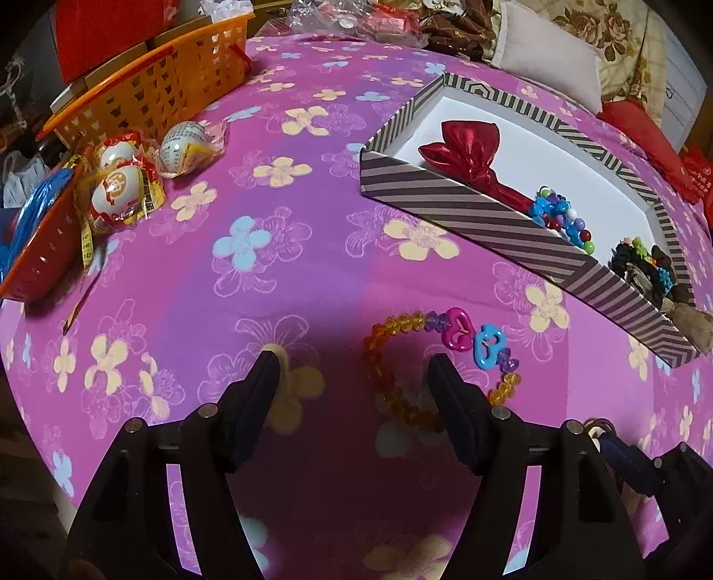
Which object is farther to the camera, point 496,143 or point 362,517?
point 496,143

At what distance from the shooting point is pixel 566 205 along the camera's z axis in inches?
5.71

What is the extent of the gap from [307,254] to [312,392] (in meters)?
0.076

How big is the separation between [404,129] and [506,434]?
0.689 ft

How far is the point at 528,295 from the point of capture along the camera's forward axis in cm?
14.1

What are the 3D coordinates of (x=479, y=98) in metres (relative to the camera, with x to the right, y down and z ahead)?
(0.149, -0.227, 0.238)

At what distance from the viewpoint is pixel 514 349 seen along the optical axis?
0.126 metres

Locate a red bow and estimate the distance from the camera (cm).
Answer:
(464, 152), 16.5 cm

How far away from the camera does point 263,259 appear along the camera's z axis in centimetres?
15.1

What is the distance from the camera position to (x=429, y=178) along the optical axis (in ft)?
0.441

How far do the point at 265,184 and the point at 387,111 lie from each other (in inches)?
6.16

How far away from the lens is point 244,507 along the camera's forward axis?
9.0 centimetres

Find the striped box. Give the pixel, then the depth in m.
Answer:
(468, 214), 0.141 m

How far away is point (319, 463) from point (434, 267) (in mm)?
117

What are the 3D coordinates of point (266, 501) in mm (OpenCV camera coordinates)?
(-39, 94, 92)

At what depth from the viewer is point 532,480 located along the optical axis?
92 millimetres

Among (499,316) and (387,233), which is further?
(387,233)

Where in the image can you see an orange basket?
(147, 94)

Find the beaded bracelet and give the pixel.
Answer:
[464,342]

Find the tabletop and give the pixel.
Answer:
(276,277)

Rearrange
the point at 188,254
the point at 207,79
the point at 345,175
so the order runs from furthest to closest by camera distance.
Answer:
1. the point at 207,79
2. the point at 345,175
3. the point at 188,254

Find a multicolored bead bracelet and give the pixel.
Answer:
(562, 219)

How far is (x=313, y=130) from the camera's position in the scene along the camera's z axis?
0.702 feet
